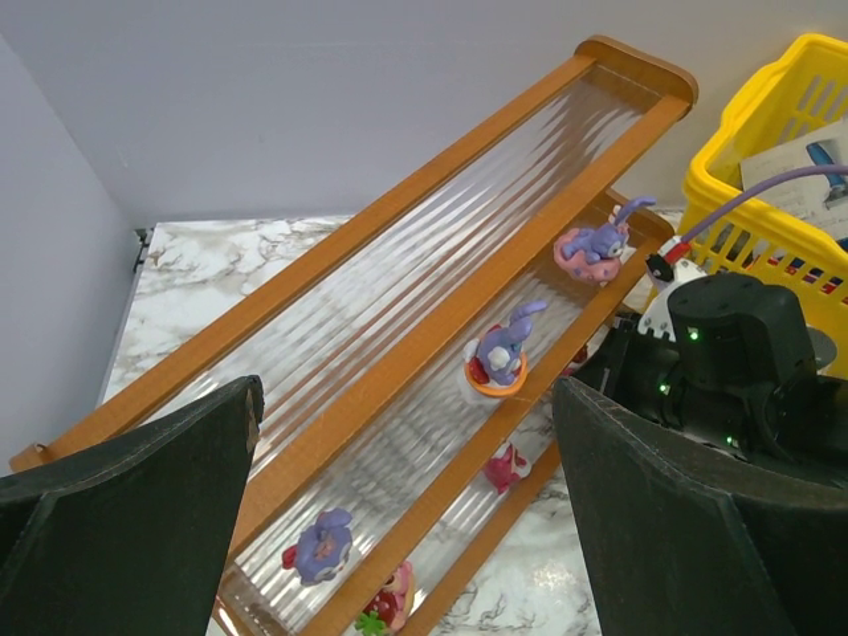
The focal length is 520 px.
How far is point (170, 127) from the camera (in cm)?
60.8
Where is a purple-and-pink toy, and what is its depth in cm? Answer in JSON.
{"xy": [319, 555], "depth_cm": 29.8}
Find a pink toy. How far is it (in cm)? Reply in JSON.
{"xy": [508, 467], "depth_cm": 47.4}
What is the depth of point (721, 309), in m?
0.32
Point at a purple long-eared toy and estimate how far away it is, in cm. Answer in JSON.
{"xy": [498, 350], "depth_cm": 35.1}
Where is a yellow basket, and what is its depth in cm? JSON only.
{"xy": [796, 93], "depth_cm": 59.8}
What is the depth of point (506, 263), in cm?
31.1
